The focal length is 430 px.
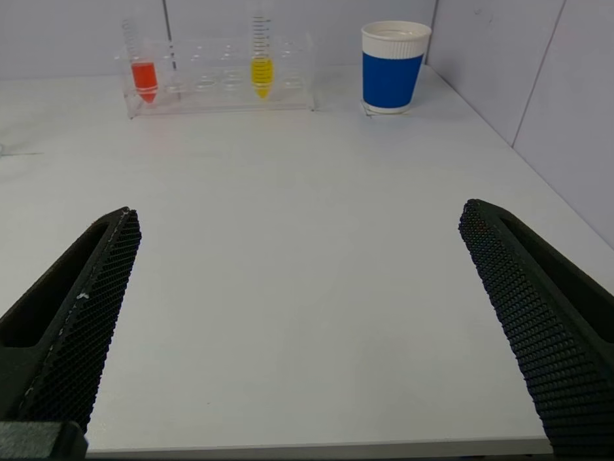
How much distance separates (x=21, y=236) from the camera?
1.080ft

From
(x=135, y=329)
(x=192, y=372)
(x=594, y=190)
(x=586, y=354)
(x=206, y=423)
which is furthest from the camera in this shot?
(x=594, y=190)

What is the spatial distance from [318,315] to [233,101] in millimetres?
357

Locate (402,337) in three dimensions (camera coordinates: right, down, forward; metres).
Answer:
(0.057, 0.065, 0.264)

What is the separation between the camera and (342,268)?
1.019ft

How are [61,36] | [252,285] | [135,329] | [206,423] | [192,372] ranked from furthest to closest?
[61,36]
[252,285]
[135,329]
[192,372]
[206,423]

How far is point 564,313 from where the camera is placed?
8.5cm

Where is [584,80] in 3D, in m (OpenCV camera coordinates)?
(0.221, -0.121, 0.364)

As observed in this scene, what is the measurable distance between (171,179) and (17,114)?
0.302m

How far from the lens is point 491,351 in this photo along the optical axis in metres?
0.258

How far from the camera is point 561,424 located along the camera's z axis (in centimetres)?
8.5

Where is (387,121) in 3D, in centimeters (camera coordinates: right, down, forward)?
(9.3, -12.8, 51.2)

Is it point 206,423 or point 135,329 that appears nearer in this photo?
point 206,423

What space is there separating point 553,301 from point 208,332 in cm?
21.0

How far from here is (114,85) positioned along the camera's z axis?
2.002 feet

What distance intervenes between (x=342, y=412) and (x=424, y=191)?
0.760ft

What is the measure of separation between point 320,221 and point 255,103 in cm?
25.0

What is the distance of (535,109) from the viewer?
0.425m

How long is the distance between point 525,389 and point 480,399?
2.6cm

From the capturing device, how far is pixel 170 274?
11.86 inches

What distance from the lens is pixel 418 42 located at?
47.5 cm

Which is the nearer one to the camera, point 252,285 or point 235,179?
point 252,285

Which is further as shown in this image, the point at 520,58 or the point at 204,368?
the point at 520,58
